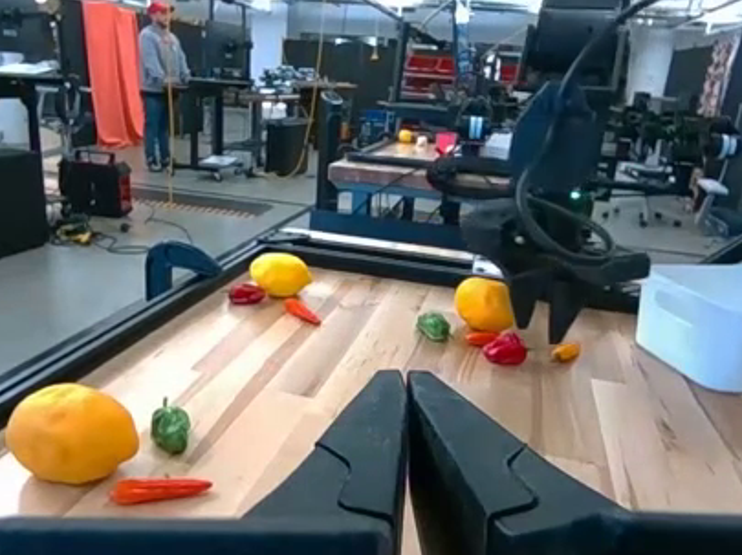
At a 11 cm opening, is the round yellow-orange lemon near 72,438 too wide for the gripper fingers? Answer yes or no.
no
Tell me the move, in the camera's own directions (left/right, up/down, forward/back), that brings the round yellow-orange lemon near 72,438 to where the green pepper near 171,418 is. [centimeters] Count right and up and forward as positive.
3.9, 0.0, 5.8
